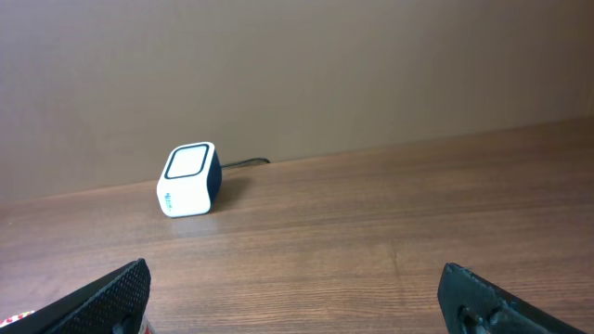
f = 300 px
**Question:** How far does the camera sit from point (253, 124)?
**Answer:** Around 60.7 centimeters.

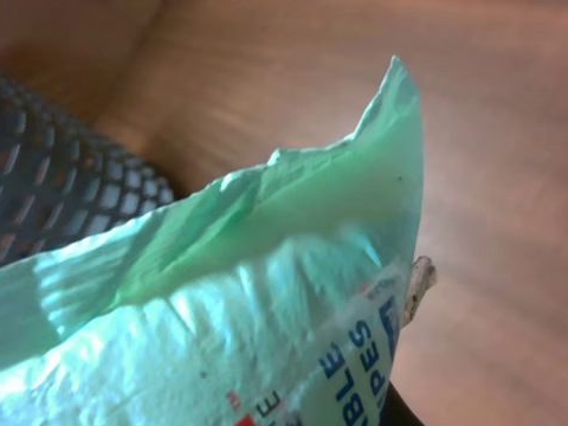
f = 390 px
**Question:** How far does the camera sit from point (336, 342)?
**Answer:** Around 7.7 centimeters.

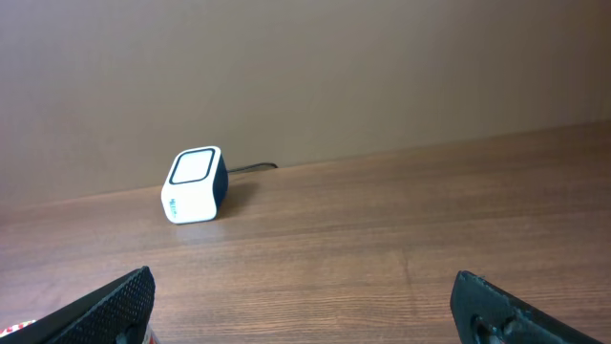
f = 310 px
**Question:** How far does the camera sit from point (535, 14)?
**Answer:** Around 49.3 centimeters.

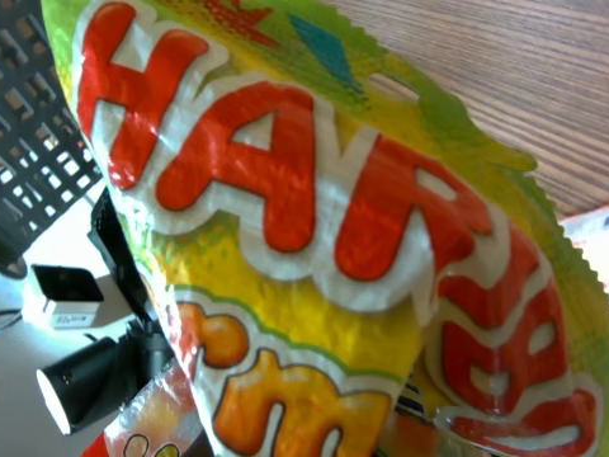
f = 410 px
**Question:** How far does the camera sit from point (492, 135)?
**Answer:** Around 21.3 centimeters.

